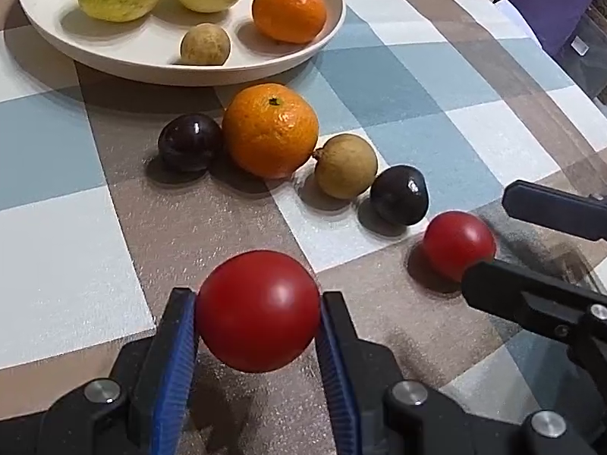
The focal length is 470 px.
| width of the orange @ (271, 130) | 0.038 m |
| the red tomato @ (259, 304) width, estimated | 0.030 m |
| distance from camera to the plate | 0.238 m |
| measured distance the orange @ (271, 130) to the red tomato @ (259, 304) | 0.091 m |
| less depth (the red tomato @ (259, 304) vs the orange @ (271, 130)) | the red tomato |
